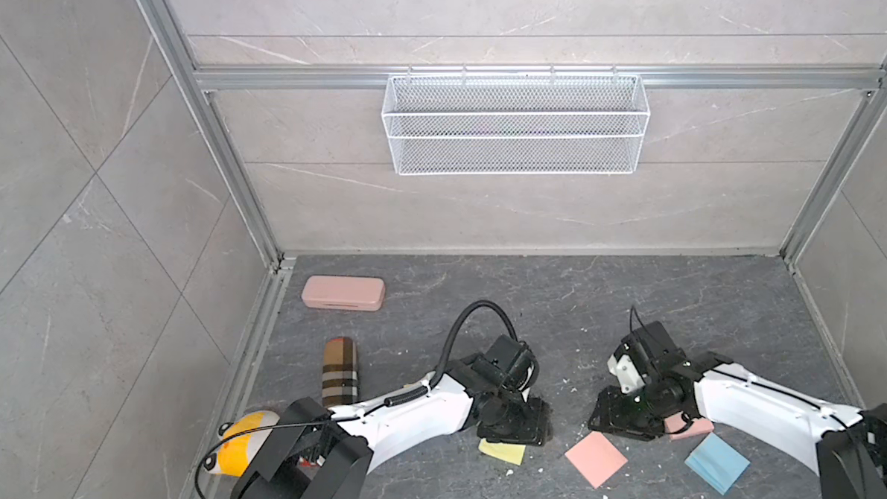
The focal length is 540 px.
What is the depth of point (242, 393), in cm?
102.8
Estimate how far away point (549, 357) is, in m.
1.059
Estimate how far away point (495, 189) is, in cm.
114.2
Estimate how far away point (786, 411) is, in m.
0.547
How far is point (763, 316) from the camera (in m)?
1.129
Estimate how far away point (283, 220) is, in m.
1.206
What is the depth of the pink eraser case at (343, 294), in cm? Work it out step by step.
Physical size ≈ 17.5 cm
Endpoints: (301, 294), (385, 294)
Apparent size = 385 - 301 = 84 px
Distance = focal length · physical size / apparent size = 540 · 17.5 / 84 = 112.5 cm
